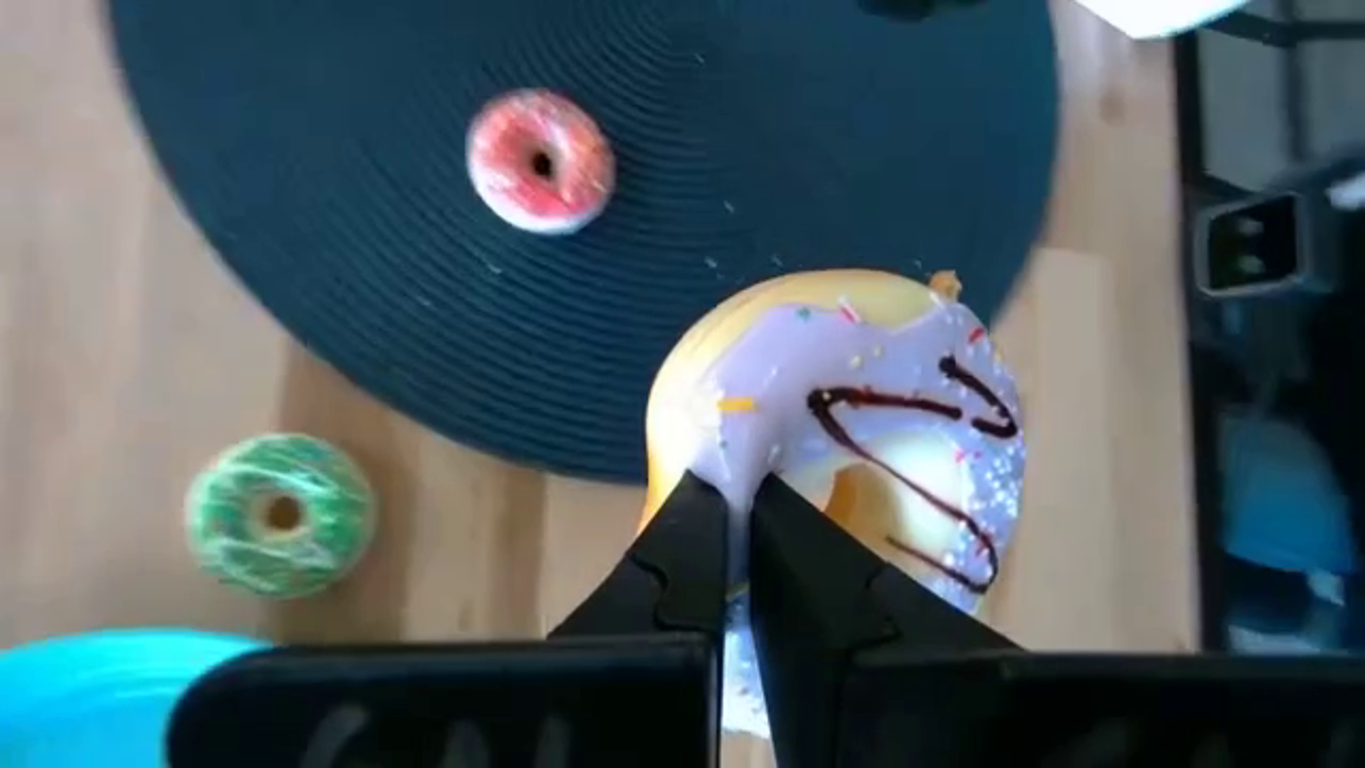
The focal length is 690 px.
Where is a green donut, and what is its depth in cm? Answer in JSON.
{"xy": [278, 500], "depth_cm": 22.3}
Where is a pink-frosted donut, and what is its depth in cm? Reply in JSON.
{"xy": [542, 163], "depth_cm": 24.9}
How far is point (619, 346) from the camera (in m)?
0.28
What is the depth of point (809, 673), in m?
0.07
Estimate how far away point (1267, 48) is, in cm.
40.6
